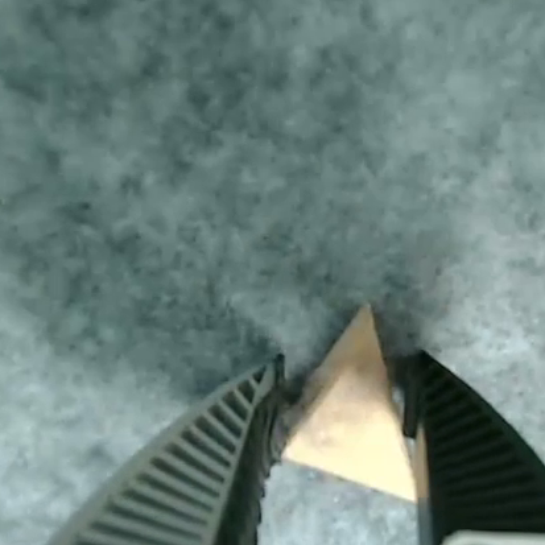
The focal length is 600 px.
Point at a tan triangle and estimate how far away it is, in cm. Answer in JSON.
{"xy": [350, 416], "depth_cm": 12.0}
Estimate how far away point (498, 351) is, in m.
0.132
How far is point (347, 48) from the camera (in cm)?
9.2
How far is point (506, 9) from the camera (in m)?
0.095
